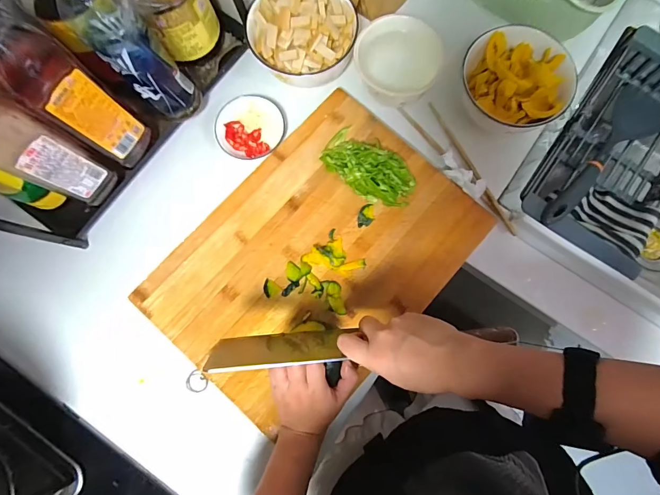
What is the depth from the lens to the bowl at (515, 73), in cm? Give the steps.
Edge pixels: (462, 78), (576, 78)
True size parallel to the image plane ≈ 16.4 cm
Size in the image = 576 - 462 = 114 px
Focal length ≈ 370 px
Distance = focal length × true size / size in the image = 370 × 16.4 / 114 = 53.2 cm
